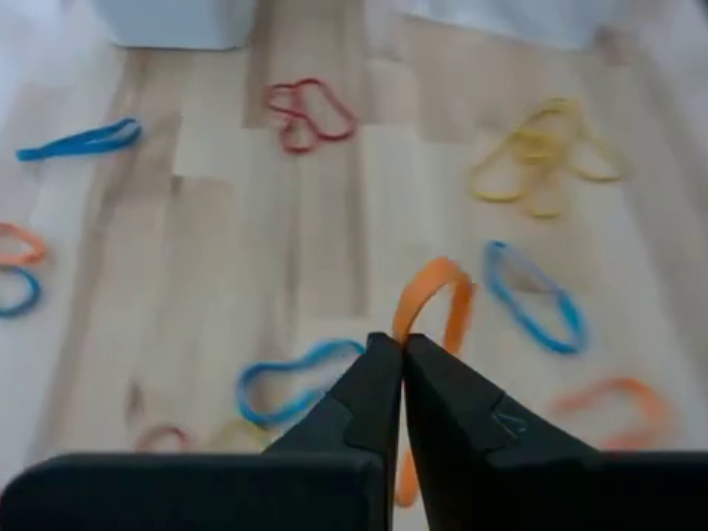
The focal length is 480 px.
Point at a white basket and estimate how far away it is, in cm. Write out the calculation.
Position in the image: (195, 24)
Edges: (105, 25), (251, 25)
Apparent size = 251 − 105 = 146 px
Physical size ≈ 11.4 cm
Distance = focal length × physical size ÷ apparent size = 480 × 11.4 ÷ 146 = 37.5 cm
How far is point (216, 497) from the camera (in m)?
0.036
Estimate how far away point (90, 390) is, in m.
0.255
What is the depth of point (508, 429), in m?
0.063
